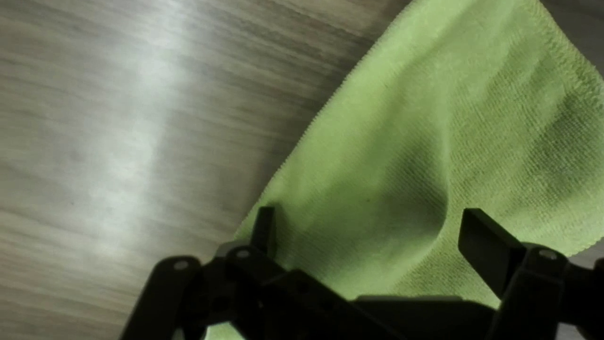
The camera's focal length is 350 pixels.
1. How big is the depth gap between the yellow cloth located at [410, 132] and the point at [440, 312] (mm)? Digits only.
76
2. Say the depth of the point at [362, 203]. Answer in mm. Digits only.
169
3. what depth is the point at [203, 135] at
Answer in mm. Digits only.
169
